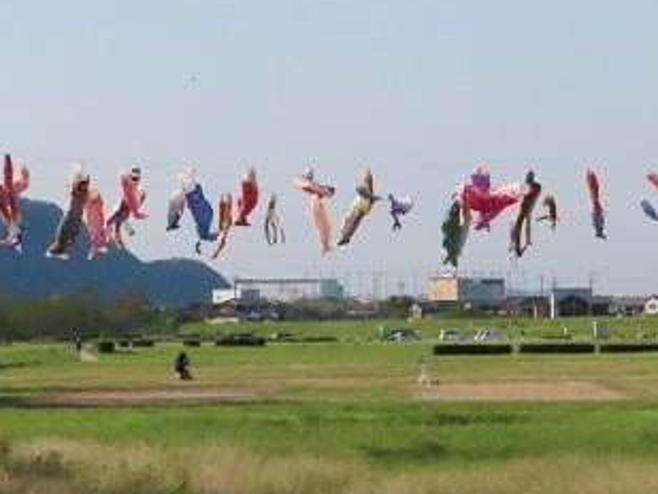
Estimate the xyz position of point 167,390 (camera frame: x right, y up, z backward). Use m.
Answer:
(-6.10, -5.46, -71.50)

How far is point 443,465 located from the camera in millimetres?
33574

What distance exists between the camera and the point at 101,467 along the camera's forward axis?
105 ft

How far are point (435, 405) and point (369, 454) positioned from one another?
21.4 meters

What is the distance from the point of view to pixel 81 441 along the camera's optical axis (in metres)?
40.3

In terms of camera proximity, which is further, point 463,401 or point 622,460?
point 463,401

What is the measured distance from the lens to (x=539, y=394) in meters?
66.1

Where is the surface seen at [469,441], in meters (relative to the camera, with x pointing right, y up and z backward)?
(3.04, -4.23, -40.29)

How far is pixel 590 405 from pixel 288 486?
100 ft

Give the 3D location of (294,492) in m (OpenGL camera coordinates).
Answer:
(-0.50, -3.64, -27.67)

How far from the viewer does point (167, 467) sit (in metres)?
31.9

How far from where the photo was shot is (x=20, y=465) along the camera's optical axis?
31.9m

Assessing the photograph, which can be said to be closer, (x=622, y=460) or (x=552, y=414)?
(x=622, y=460)

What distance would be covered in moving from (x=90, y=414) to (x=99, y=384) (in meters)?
25.6

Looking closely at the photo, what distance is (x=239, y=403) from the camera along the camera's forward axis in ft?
199

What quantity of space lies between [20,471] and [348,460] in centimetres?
644

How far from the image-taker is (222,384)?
7818cm

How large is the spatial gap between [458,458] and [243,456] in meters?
4.34

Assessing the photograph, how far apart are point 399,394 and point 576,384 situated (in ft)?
38.2

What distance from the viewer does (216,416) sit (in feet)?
171
